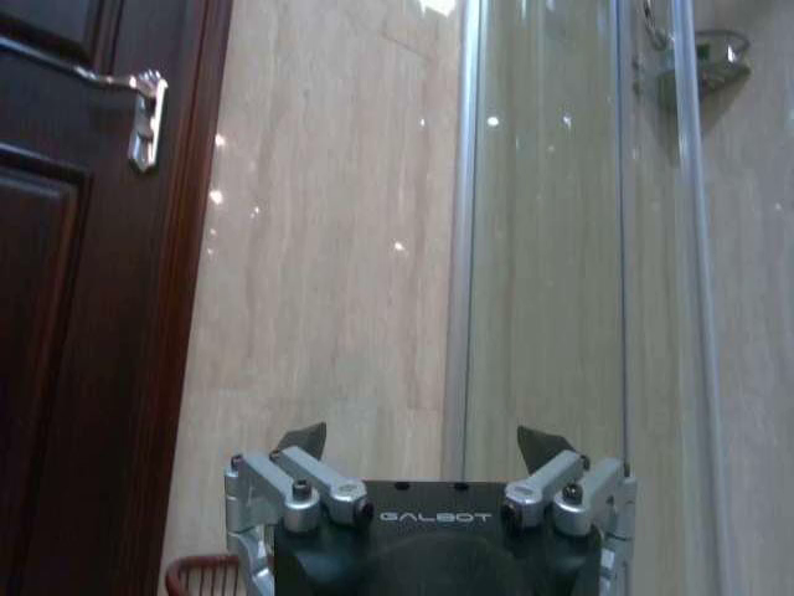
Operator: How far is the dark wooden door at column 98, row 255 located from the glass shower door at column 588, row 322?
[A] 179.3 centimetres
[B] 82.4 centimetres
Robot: [B] 82.4 centimetres
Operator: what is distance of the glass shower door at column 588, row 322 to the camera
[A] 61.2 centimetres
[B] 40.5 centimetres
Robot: [A] 61.2 centimetres
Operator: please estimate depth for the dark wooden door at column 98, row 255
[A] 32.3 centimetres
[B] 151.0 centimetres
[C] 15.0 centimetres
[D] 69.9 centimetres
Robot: [D] 69.9 centimetres
